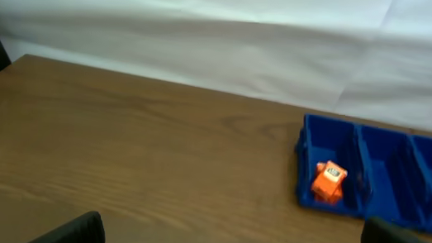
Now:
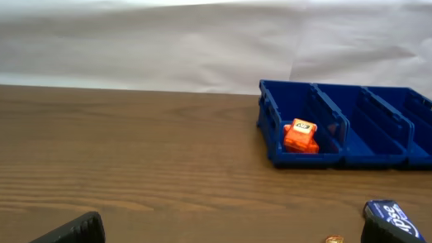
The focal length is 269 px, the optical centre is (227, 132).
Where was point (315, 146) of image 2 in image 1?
[340, 195]
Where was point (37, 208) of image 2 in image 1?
[111, 211]
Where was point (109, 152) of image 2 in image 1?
[164, 162]
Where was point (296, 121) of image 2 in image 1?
[328, 164]
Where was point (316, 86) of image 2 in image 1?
[360, 129]
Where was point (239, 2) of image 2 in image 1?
[303, 25]
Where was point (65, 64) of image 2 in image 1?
[133, 56]
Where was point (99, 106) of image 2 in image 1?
[159, 104]
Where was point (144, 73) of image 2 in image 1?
[201, 73]
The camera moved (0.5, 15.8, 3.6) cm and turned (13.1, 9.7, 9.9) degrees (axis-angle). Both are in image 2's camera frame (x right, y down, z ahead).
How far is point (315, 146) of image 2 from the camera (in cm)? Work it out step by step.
Match in image 1: (340, 195)
Lens distortion: small
Corrected for the turn = (340, 195) rotated by (-13.1, -9.7, -9.9) degrees = (310, 241)
Shift in y = 241 - 146 = 95 px
Pixels from centre = 241 - 132 = 109 px
Depth = (focal length * move down - pixels from centre * move ahead) / shift = (269 * 15.8 - 109 * 3.6) / 95 = (4250.2 - 392.4) / 95 = 3857.8 / 95 = 40.6 cm
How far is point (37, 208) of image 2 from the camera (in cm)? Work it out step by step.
Match in image 1: (111, 211)
Lens distortion: small
Corrected for the turn = (111, 211) rotated by (-13.1, -9.7, -9.9) degrees = (59, 325)
Shift in y = 325 - 208 = 117 px
Pixels from centre = 325 - 132 = 193 px
Depth = (focal length * move down - pixels from centre * move ahead) / shift = (269 * 15.8 - 193 * 3.6) / 117 = (4250.2 - 694.8) / 117 = 3555.4 / 117 = 30.4 cm
